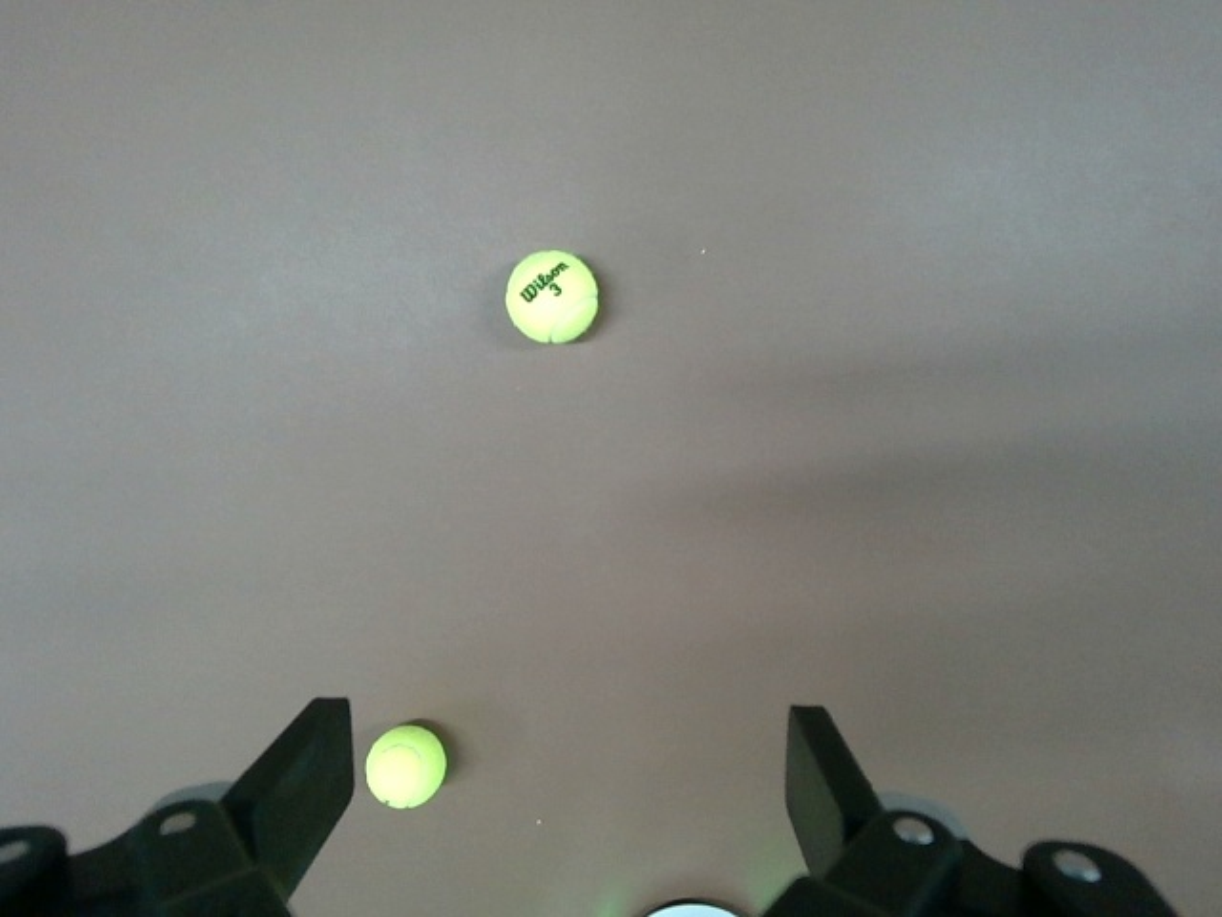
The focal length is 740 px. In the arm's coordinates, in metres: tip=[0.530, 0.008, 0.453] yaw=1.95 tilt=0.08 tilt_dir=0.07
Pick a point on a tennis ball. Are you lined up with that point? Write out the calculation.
Tennis ball: at (554, 287)
Where the gripper would land: (618, 452)
Offset right in the picture ≈ -0.042 m
Offset up in the picture ≈ 0.130 m
Picture right, in the arm's axes = (cos(yaw), sin(yaw)) = (cos(1.95), sin(1.95)) = (-0.370, 0.929)
Picture up, in the arm's axes = (-sin(yaw), cos(yaw)) = (-0.929, -0.370)
Move = offset right × picture right + offset up × picture up = -0.042 × (-0.370, 0.929) + 0.130 × (-0.929, -0.370) = (-0.105, -0.087) m
Target = tip + move = (0.530, 0.008) + (-0.105, -0.087) = (0.425, -0.079) m
Distance to move = √((-0.105)² + (-0.087)²) = 0.136 m
Lined up (within 0.02 m)? 0.136 ≥ 0.02, so no
